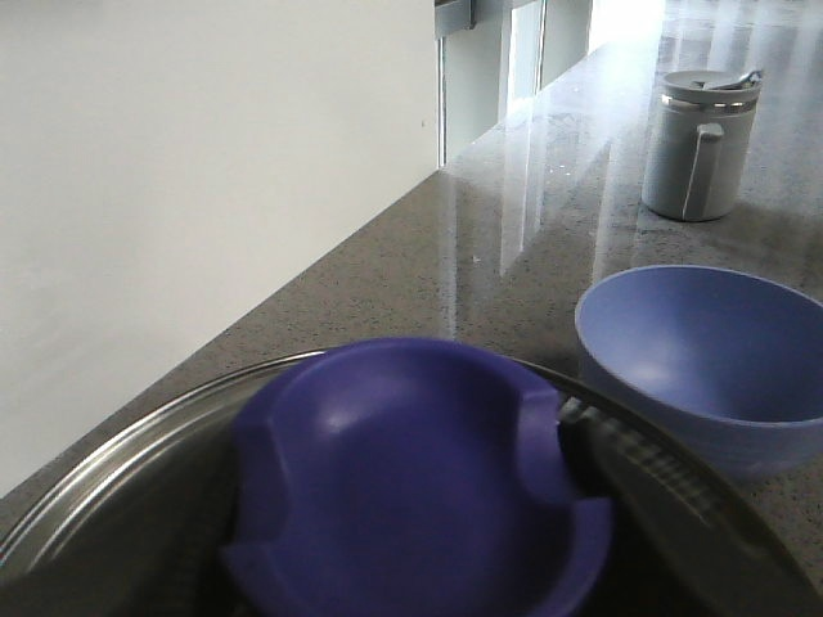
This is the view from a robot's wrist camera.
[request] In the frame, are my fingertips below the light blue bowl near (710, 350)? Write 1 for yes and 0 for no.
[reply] 1
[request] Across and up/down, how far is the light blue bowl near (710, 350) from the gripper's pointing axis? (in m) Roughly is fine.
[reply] 0.20 m right and 0.12 m down
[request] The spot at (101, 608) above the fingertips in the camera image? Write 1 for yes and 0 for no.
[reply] 0
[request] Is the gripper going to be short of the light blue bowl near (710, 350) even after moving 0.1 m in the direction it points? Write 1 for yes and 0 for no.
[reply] 1
